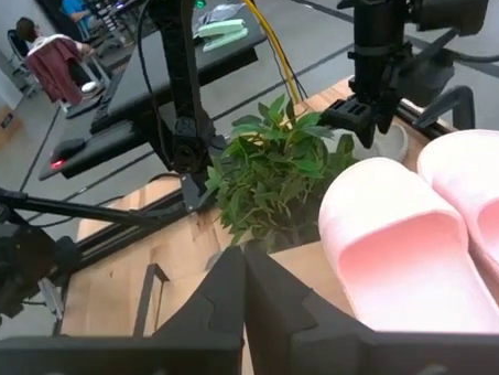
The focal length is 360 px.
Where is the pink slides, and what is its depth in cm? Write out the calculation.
Position in the image: (401, 249)
Endpoints: (343, 288), (467, 234)
Apparent span = sqrt((467 - 343)**2 + (288 - 234)**2) = 135 px
Real span ~ 9.2 cm
Depth = focal length * real span / apparent span = 360 * 9.2 / 135 = 24.5 cm
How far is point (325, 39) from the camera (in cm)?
303.1
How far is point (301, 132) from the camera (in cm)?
43.0
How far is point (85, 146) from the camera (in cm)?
108.8
